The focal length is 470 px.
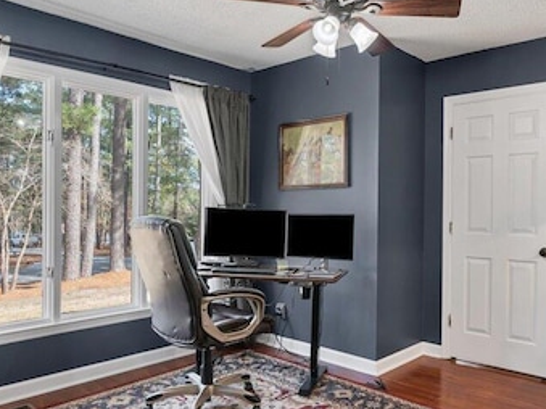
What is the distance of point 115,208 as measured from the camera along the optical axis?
367 centimetres

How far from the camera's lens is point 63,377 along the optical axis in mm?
3277

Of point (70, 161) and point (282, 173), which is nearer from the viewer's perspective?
point (70, 161)

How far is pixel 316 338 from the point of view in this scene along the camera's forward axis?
3.21m

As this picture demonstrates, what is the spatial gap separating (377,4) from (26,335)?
2.91 metres

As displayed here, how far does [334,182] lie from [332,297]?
934 mm

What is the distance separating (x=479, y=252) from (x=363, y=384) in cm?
141

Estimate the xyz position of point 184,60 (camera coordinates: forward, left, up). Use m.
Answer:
(4.04, 0.72, 1.21)

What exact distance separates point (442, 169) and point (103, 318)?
2.91 metres

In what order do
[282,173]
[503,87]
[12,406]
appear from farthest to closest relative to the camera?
[282,173], [503,87], [12,406]

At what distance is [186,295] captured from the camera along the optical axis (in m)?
2.60

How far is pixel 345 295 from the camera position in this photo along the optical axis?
12.1 feet

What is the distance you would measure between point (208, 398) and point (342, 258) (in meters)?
1.32

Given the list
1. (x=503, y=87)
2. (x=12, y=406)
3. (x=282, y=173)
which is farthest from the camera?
(x=282, y=173)

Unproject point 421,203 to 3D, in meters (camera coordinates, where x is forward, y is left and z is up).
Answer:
(3.94, -1.29, 0.00)

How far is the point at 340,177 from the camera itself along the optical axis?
376 cm

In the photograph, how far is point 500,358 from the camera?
3.45m

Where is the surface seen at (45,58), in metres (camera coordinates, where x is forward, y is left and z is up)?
(3.27, 1.48, 0.96)

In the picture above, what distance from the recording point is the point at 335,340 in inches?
147

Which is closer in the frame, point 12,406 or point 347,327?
point 12,406

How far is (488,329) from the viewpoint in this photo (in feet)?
11.5

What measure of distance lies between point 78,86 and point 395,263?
2693 millimetres
